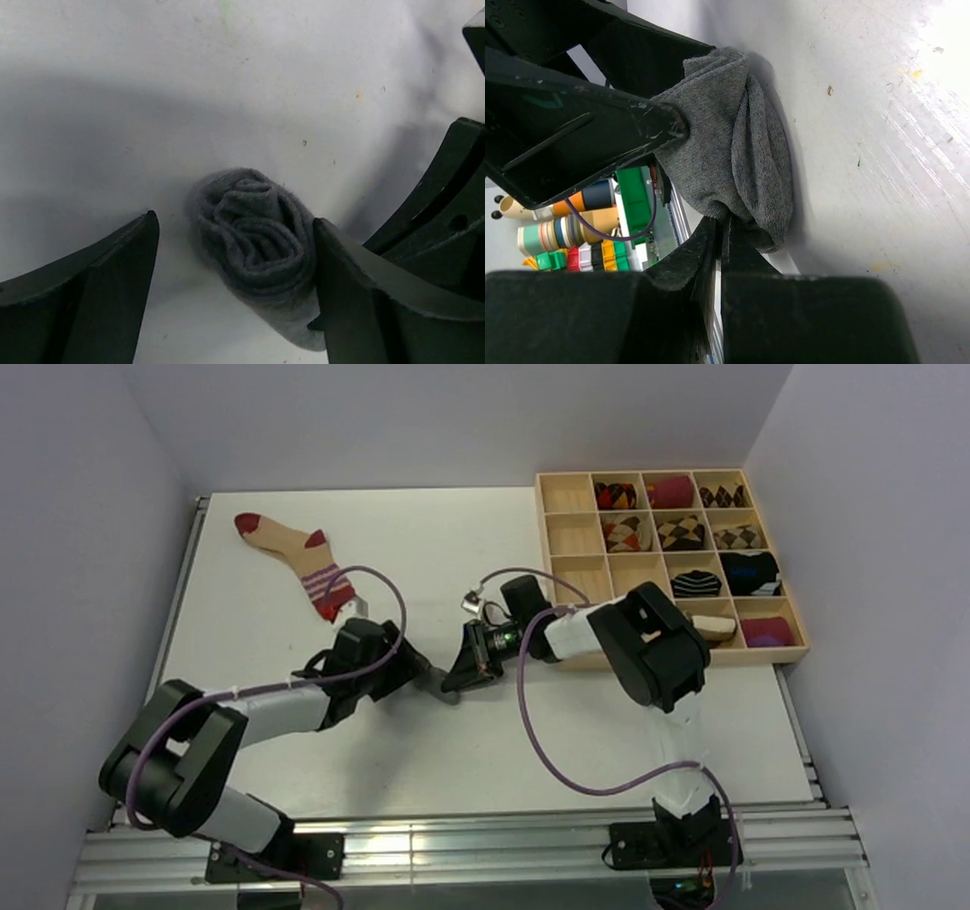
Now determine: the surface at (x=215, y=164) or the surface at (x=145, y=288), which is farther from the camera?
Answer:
surface at (x=215, y=164)
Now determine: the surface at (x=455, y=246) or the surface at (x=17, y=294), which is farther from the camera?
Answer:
surface at (x=455, y=246)
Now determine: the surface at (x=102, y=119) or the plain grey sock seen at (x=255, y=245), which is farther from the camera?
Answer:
plain grey sock seen at (x=255, y=245)
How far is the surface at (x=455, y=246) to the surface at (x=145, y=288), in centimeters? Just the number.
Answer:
13.2
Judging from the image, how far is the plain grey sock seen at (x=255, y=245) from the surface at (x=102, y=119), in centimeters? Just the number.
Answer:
7.4
